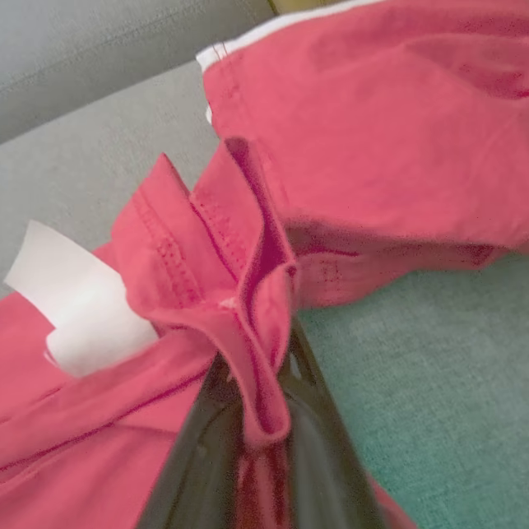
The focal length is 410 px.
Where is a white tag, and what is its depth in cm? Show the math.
Location: (58, 276)
Opposite edges: (42, 313), (111, 269)
Apparent size = sqrt((111 - 42)^2 + (313 - 269)^2) = 82 px
Actual size ≈ 2.6 cm
Distance = focal length * actual size / apparent size = 410 * 2.6 / 82 = 13.0 cm
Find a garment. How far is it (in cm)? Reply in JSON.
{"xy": [384, 182], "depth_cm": 13.9}
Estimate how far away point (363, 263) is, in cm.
14.5
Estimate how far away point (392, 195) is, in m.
0.136
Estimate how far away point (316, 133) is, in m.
0.160
